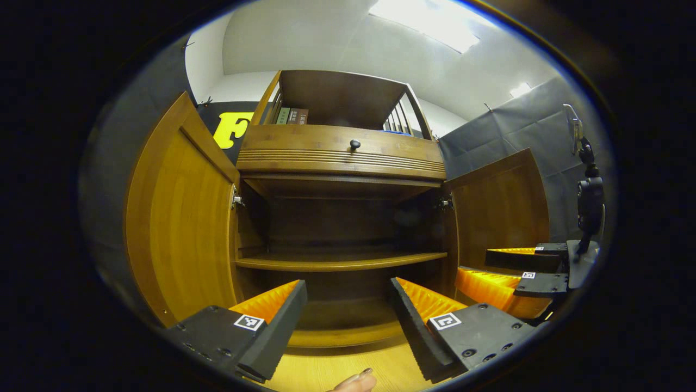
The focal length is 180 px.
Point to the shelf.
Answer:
(340,261)

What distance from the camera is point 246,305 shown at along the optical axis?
80 millimetres

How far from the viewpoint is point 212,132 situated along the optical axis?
735 mm

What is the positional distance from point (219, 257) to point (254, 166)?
0.226m

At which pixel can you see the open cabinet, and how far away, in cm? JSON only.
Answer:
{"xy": [343, 217], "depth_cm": 69.8}

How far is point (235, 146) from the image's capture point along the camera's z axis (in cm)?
76.9

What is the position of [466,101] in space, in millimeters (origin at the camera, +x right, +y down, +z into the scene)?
(1611, -1459, 1546)

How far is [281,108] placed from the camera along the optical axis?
2.199 feet

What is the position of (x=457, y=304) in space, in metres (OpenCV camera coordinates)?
(0.070, 0.076, 0.072)

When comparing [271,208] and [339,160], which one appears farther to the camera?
[271,208]

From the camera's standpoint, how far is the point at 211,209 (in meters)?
0.220

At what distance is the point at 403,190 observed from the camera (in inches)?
21.57

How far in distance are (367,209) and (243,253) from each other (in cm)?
51.1

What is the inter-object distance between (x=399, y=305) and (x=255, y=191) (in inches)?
19.25

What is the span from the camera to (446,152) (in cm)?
123.3

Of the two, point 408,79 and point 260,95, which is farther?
point 408,79

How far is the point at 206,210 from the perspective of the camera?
0.204m

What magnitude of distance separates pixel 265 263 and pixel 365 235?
0.463 m

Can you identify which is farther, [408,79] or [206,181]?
[408,79]
